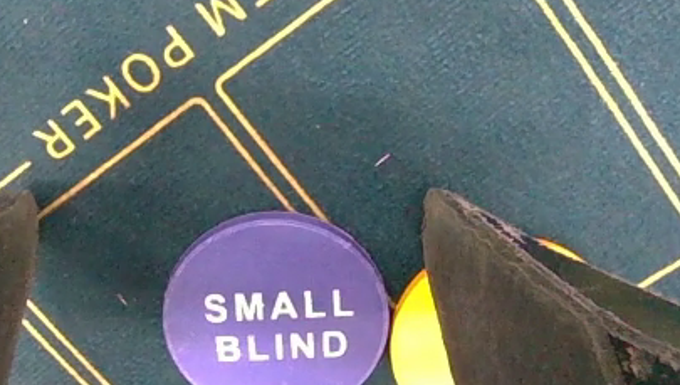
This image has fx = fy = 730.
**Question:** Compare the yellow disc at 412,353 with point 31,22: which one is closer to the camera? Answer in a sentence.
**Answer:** The closer one is point 31,22.

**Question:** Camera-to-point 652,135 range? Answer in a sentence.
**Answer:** It's about 6.0 inches away.

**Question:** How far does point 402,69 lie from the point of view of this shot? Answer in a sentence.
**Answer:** The camera is 5.6 inches from point 402,69.

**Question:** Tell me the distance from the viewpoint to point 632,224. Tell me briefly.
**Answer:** 6.3 inches or so.

